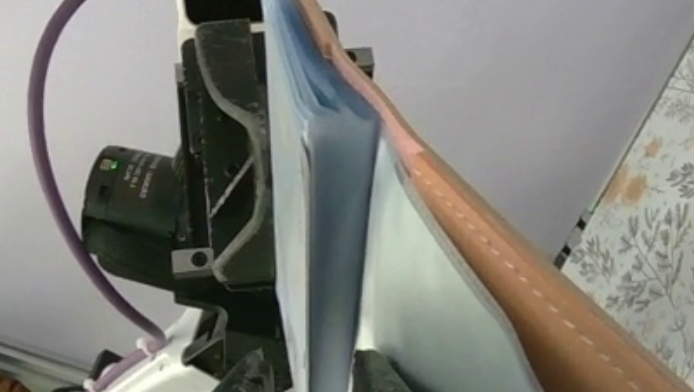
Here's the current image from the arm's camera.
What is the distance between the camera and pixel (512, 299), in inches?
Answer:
4.0 in, roughly.
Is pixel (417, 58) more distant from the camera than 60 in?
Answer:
no
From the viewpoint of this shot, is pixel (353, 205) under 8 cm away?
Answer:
no
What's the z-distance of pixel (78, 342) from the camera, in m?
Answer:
About 0.810 m from the camera.
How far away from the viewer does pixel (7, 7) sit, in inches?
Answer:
About 27.7 in.
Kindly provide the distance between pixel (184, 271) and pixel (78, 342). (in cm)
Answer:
About 60.4 cm.
